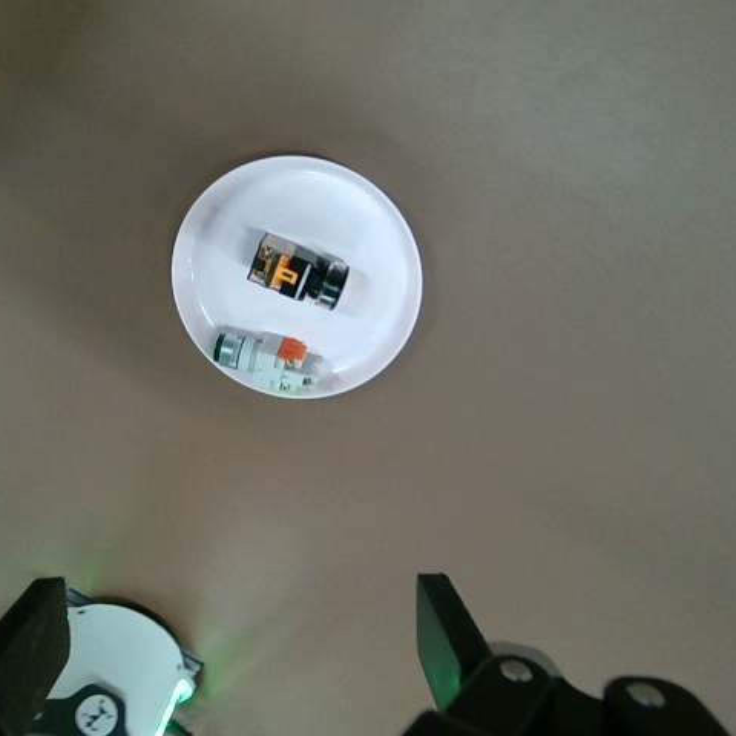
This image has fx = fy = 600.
(1) Which direction and how far sideways to align the fingertips with the plate near (305, 200)? In inches, please.
Solution: 1.2 inches to the right
(2) What's the camera's distance to the plate near (305, 200)? In inches, please.
Solution: 16.2 inches
